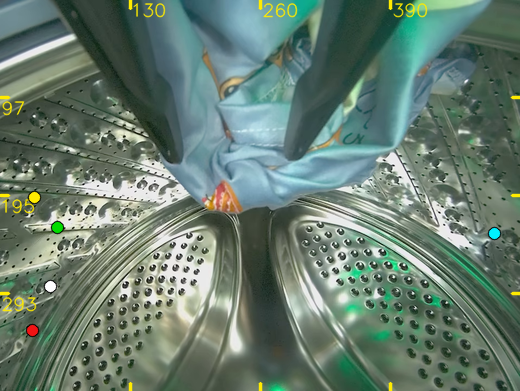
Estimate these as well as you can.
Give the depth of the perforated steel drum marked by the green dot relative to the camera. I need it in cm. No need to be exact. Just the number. 23
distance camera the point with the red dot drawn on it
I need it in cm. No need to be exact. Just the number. 22
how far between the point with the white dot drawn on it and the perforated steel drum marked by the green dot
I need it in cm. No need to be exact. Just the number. 6
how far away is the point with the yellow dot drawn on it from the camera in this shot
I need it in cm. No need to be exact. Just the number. 21
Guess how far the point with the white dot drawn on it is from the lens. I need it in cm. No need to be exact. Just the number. 23
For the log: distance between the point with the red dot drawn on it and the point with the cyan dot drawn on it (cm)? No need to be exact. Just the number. 42
